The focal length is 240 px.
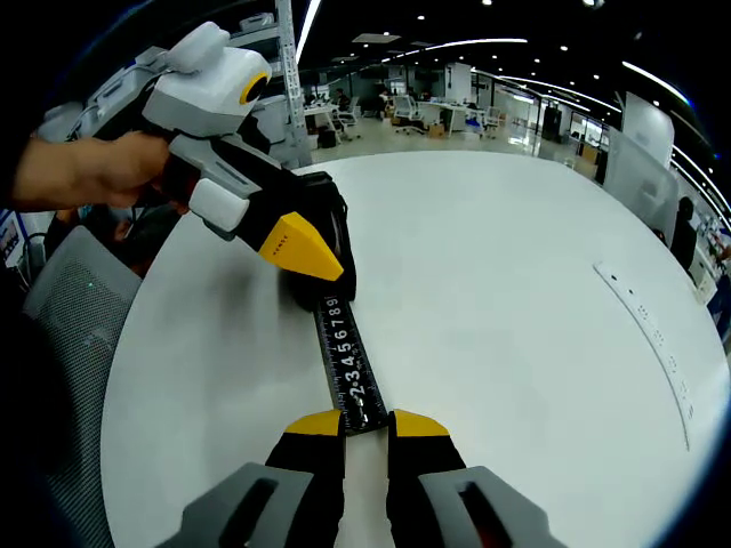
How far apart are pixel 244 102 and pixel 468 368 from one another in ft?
0.788

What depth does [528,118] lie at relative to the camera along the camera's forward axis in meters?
3.352

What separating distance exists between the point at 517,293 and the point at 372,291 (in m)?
0.126

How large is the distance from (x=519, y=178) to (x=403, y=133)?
4.522 m

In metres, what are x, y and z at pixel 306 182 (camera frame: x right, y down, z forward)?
(-0.043, -0.076, 0.152)

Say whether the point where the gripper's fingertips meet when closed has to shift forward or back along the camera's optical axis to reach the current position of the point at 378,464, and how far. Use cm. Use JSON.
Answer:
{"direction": "back", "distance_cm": 1.9}

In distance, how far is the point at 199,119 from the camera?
0.304ft

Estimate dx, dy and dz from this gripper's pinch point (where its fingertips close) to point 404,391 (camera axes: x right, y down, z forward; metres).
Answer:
(0.018, -0.002, 0.011)

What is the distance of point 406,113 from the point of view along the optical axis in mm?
3857

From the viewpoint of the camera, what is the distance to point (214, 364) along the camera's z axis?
0.152 metres

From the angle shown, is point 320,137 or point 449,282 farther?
point 320,137

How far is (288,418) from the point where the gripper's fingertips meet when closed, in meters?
0.055

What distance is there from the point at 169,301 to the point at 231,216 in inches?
7.24

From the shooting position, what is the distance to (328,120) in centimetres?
331.0

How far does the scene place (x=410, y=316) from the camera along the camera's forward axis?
174mm

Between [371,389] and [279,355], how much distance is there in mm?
76

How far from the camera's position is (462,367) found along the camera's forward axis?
143 millimetres

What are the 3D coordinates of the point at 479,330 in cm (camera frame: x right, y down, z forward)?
(8.0, 2.8, 16.1)

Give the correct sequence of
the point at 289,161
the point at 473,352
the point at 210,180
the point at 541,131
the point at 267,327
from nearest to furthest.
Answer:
1. the point at 210,180
2. the point at 473,352
3. the point at 267,327
4. the point at 289,161
5. the point at 541,131

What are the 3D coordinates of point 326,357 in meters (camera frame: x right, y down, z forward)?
(-0.025, 0.039, 0.137)

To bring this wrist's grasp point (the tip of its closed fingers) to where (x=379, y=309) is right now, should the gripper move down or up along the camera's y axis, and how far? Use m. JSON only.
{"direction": "up", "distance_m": 0.048}

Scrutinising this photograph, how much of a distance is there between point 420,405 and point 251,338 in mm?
130

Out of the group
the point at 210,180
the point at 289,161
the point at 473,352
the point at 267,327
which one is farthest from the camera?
the point at 289,161

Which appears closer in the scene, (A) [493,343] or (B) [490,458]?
(B) [490,458]

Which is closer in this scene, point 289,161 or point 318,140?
point 289,161

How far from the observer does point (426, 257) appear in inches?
8.59

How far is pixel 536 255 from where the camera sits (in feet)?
0.705
